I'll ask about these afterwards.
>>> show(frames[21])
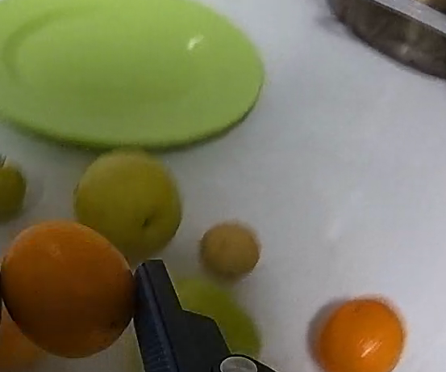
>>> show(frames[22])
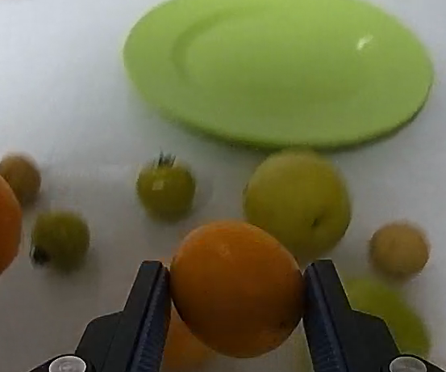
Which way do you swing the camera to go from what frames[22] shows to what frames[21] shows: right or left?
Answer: right
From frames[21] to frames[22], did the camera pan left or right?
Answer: left
